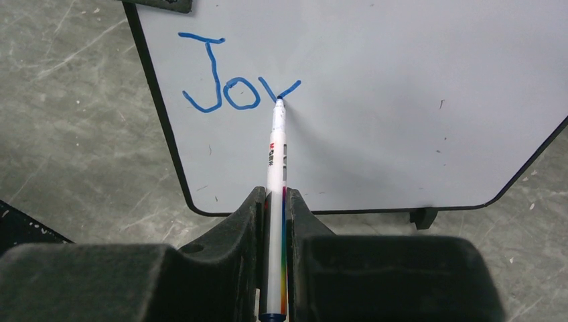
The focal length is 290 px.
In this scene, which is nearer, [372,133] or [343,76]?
[343,76]

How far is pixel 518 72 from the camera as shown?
188 millimetres

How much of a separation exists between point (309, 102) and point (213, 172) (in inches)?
3.86

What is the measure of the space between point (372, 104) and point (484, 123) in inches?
3.70

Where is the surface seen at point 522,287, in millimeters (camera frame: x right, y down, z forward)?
(259, 141, 318)

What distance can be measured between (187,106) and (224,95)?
2.6 cm

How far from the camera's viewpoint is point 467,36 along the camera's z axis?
168 millimetres

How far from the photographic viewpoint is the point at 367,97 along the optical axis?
0.194 metres

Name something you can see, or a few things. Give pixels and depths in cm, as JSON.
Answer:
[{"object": "whiteboard", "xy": [402, 100], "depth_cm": 19.7}, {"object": "marker", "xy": [276, 154], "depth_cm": 15.2}]

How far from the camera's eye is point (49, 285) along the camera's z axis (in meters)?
0.032

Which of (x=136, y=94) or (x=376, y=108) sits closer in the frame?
(x=376, y=108)

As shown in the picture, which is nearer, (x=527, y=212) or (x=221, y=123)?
(x=221, y=123)

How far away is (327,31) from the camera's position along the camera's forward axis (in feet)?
0.527

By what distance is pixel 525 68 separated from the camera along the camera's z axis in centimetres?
18.7

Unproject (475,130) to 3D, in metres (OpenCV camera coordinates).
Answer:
(0.144, -0.023, 0.222)

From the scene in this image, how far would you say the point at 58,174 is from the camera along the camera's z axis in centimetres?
28.7

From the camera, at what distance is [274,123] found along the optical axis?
0.554ft
